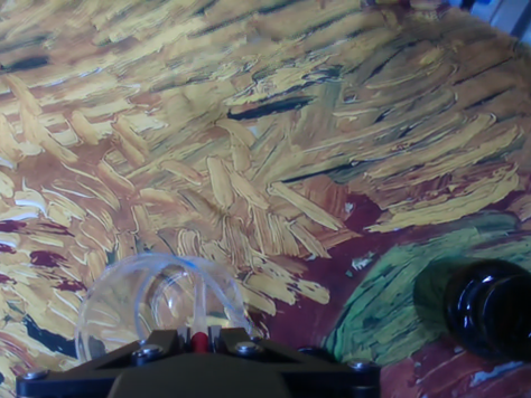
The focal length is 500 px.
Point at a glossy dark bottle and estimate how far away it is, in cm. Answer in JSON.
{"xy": [484, 301], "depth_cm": 25.3}
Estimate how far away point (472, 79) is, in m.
0.359
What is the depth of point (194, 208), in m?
0.375
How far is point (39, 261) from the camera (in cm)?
38.6
